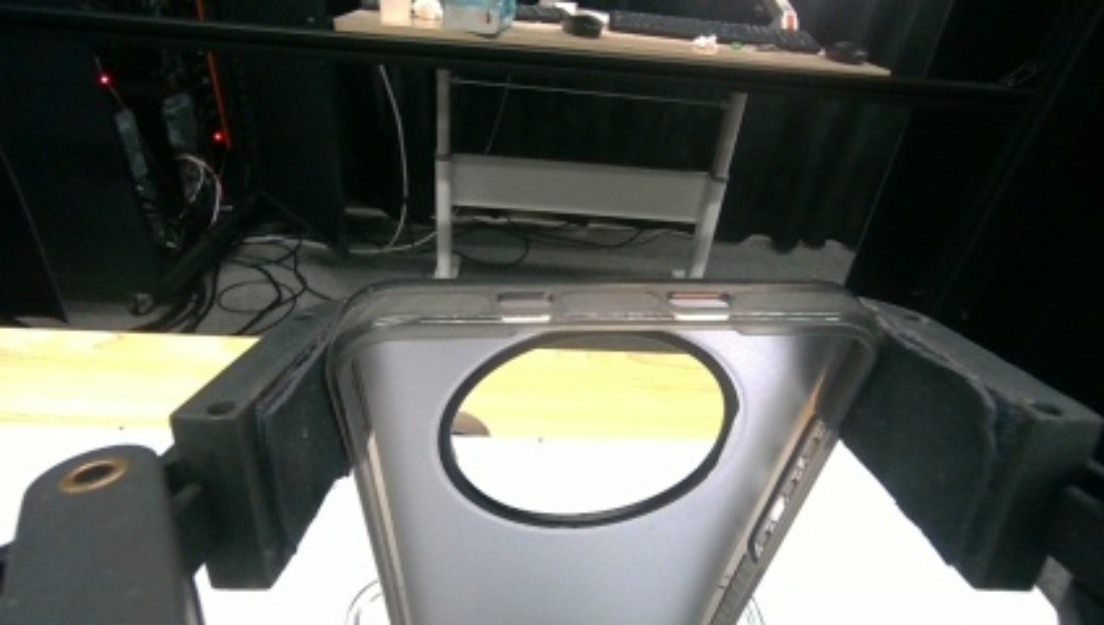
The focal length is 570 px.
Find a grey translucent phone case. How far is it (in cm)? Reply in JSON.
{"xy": [657, 558], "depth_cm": 10.7}
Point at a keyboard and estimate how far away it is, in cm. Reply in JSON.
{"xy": [649, 27], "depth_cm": 117.6}
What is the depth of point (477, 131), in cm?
159.7
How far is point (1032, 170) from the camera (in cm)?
93.4
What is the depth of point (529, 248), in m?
1.963
